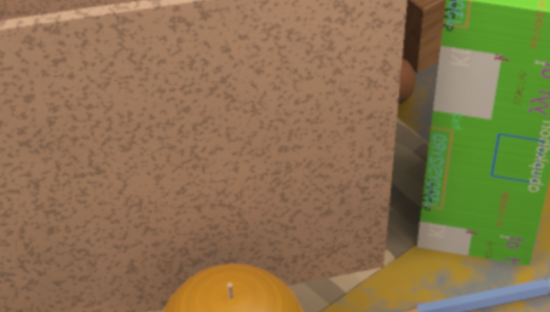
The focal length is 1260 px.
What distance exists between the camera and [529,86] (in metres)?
0.624

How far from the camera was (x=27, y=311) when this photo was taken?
0.683 m

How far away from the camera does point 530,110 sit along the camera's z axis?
636mm

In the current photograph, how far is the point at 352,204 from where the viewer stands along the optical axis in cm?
67.9

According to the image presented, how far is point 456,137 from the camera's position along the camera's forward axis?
0.662 m

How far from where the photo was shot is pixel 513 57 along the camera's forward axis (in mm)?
613

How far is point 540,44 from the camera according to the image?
0.603 m

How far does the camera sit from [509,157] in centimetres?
66.4
